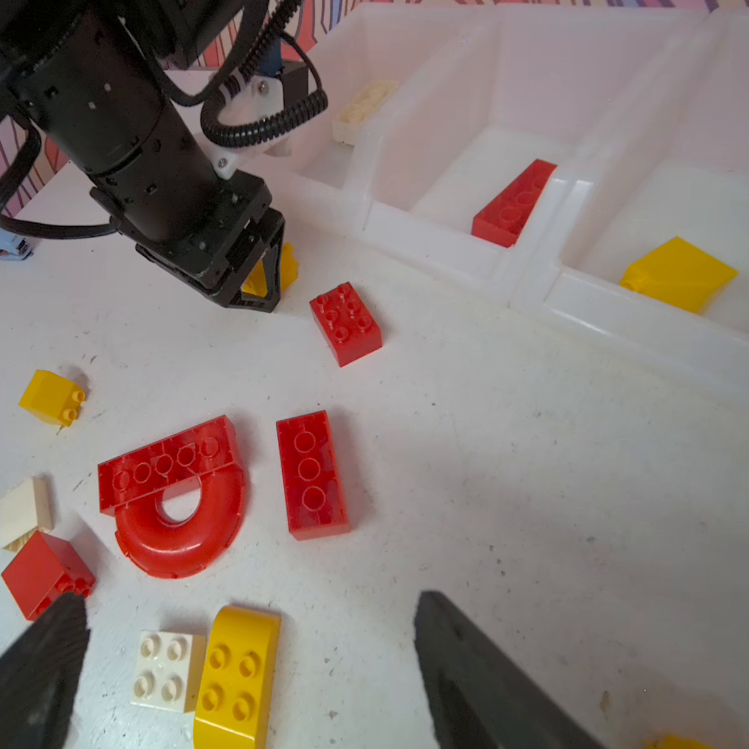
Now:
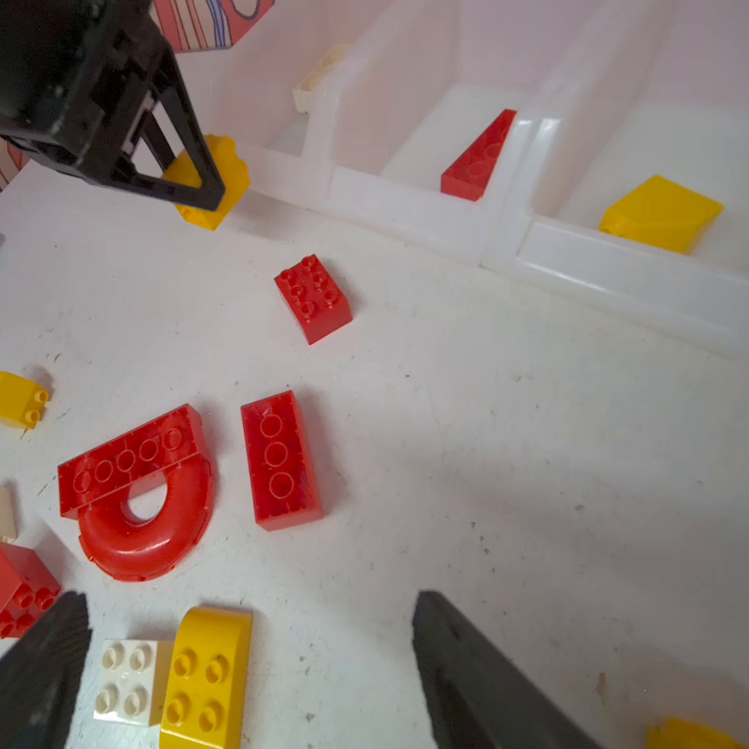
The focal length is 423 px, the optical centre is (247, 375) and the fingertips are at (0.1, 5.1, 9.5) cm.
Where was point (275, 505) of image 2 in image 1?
[307, 516]
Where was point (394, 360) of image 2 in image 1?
[422, 389]
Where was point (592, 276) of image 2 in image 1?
[613, 327]
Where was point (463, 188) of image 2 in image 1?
[494, 232]
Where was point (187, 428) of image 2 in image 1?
[224, 438]
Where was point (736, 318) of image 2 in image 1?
[743, 378]
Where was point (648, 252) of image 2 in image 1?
[666, 311]
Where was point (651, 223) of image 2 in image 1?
[670, 282]
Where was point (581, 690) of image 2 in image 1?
[586, 705]
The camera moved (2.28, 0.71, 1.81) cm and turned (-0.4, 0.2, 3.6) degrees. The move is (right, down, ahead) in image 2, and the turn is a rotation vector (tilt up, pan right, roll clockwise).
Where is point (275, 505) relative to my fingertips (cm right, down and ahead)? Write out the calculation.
In image 1: (307, 516)
Lens distortion: small
With the camera's turn undone = (307, 516) rotated by (0.4, -0.2, -3.6) degrees = (314, 509)
Parallax in x = 314 - 275 = 39 px
Pixels from centre = 314 - 247 = 67 px
Depth = (focal length · move right - pixels from centre · move ahead) / parallax = (423 · 2.28 - 67 · 1.81) / 39 = (964.44 - 121.27) / 39 = 843.17 / 39 = 21.6 cm
Right of the camera ≈ 1.4 cm
Down from the camera ≈ 6.2 cm
Offset = (right, down, depth) - fingertips = (1.4, 6.2, 21.6) - (0.1, 5.1, 9.5) = (1.3, 1.1, 12.1) cm
Would closing now pinch that exact spot? no
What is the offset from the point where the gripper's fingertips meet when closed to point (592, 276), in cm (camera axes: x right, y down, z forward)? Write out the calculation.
In image 1: (613, 327)
Lens distortion: small, but non-square pixels can throw off triangulation
Estimated depth ≈ 19.7 cm
Right of the camera ≈ 16.2 cm
Down from the camera ≈ -4.3 cm
Offset = (right, down, depth) - fingertips = (16.2, -4.3, 19.7) - (0.1, 5.1, 9.5) = (16.1, -9.4, 10.2) cm
Would closing now pinch that exact spot? no
